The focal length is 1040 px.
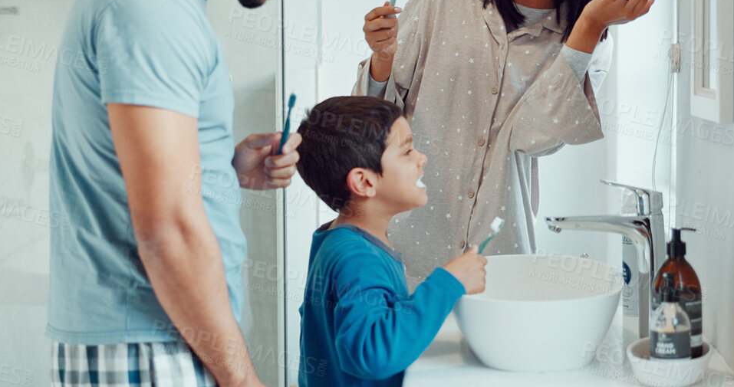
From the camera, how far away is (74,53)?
1045mm

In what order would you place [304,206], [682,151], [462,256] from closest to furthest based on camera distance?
[462,256], [682,151], [304,206]

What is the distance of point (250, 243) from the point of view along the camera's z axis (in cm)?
210

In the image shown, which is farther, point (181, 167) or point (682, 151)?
point (682, 151)

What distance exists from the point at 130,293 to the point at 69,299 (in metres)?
0.07

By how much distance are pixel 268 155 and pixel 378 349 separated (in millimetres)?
292

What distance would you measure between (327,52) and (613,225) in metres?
1.54

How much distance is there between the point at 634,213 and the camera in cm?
153

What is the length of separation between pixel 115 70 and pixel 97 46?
0.04 meters

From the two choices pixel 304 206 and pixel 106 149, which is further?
pixel 304 206

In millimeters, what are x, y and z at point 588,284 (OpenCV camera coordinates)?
(331, 136, 1556)

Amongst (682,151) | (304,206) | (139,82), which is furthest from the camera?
(304,206)

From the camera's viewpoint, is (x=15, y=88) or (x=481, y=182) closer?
(x=481, y=182)

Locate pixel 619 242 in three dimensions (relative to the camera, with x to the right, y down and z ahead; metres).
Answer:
(0.66, 0.13, 2.72)

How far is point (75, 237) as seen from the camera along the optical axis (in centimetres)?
110

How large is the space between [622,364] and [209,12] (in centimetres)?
107

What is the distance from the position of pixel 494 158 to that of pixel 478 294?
318 mm

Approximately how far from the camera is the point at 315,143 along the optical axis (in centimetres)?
138

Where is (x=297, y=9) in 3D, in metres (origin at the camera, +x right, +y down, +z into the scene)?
(-0.15, -0.39, 2.18)

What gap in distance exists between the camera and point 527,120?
1677 millimetres

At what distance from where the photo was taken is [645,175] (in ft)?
8.61

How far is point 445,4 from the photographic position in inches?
70.3

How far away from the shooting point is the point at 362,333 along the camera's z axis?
1.26m
